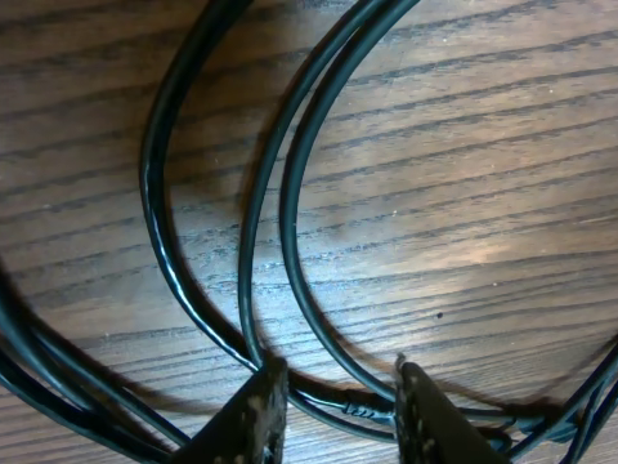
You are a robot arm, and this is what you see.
Along the optical axis, what's the offset from pixel 92,59 to pixel 552,190?
1.2 inches.
